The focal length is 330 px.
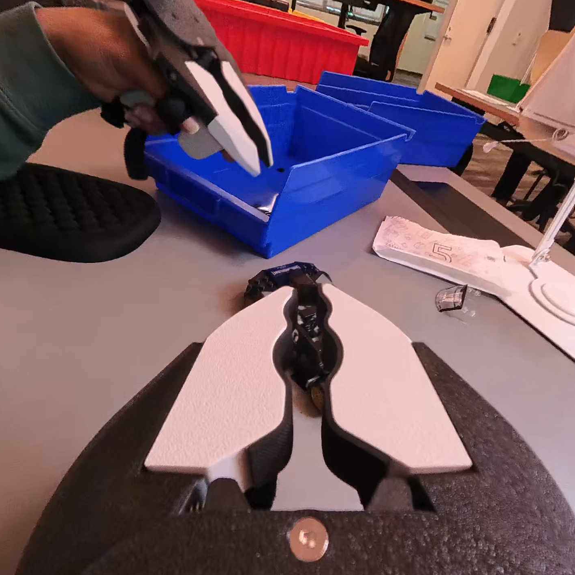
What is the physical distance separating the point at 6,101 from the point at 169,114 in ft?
0.416

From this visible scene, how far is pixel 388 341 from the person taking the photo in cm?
9.3

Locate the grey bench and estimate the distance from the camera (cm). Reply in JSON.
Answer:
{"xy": [87, 321], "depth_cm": 25.3}

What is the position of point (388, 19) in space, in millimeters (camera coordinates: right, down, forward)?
(931, -2408, 3098)

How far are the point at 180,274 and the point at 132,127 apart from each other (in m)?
0.148

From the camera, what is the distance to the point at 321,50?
2.457 ft

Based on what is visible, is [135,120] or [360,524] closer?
[360,524]

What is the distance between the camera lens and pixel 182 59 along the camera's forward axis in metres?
0.262

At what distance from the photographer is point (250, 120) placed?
31.2 centimetres

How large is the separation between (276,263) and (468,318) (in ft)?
0.683

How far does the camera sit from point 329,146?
0.541 meters

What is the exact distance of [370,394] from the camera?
2.99 inches

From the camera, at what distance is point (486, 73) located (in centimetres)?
438.1

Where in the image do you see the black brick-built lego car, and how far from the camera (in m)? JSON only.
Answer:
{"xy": [308, 335], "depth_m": 0.241}

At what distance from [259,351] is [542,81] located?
425 millimetres

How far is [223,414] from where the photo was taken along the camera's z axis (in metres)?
0.073

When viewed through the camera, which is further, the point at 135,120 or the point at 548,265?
the point at 548,265

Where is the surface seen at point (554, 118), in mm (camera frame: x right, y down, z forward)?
(262, -162, 314)

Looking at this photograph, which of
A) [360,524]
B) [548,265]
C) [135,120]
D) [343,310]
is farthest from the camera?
[548,265]
